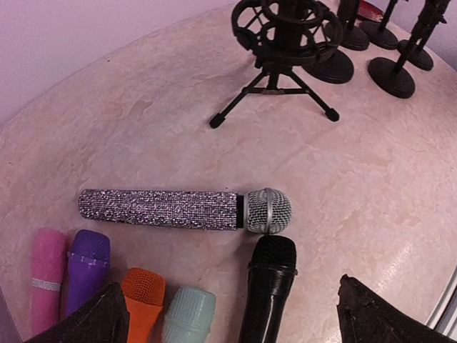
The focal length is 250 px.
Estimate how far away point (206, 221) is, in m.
0.252
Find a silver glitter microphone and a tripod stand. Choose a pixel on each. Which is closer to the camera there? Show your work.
Silver glitter microphone: at (262, 211), depth ≈ 24.3 cm
Tripod stand: at (272, 71), depth ≈ 33.2 cm
Compare the depths: 24.3 < 33.2
Closer to the camera: silver glitter microphone
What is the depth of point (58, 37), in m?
0.338
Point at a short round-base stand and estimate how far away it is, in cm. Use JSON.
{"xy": [398, 85], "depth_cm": 39.9}
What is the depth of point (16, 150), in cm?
32.9
